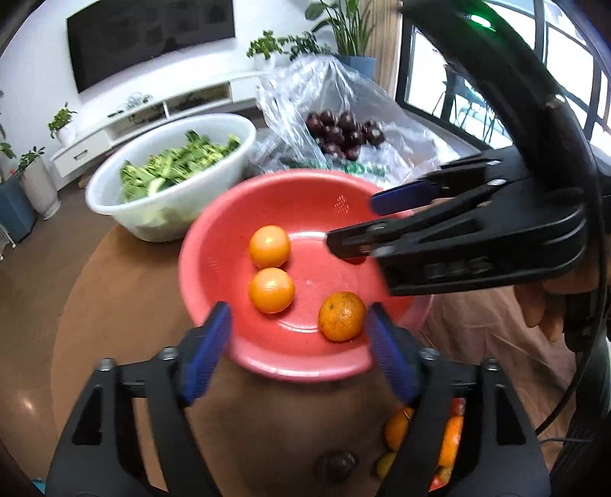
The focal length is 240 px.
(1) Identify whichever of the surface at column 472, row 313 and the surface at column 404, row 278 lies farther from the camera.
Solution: the surface at column 472, row 313
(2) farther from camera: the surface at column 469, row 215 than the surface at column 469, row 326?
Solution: no
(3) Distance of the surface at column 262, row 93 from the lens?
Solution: 9.8 inches
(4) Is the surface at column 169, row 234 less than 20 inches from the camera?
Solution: yes
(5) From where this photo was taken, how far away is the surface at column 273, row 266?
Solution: 8.1 inches
